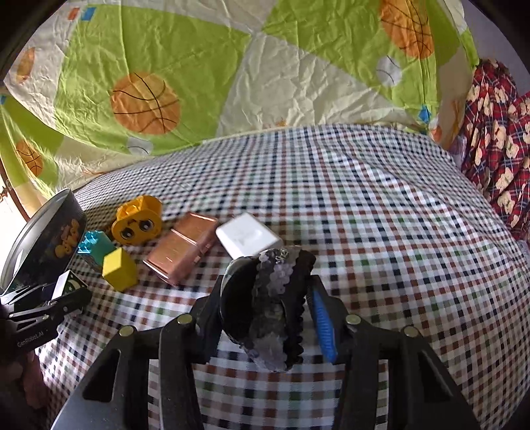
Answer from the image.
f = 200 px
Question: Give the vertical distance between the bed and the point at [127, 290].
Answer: It's 0.0 cm up.

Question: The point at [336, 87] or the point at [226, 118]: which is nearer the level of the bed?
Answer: The point at [226, 118] is lower.

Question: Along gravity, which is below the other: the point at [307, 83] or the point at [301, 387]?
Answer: It's the point at [301, 387].

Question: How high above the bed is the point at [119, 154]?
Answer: Its height is 4.1 cm.

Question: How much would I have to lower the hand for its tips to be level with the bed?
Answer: I'd estimate 1.9 cm.

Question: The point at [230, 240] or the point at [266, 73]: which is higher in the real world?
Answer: The point at [266, 73] is higher.

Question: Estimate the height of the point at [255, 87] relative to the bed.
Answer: It's 10.0 cm up.

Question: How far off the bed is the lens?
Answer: It's 13.5 cm up.

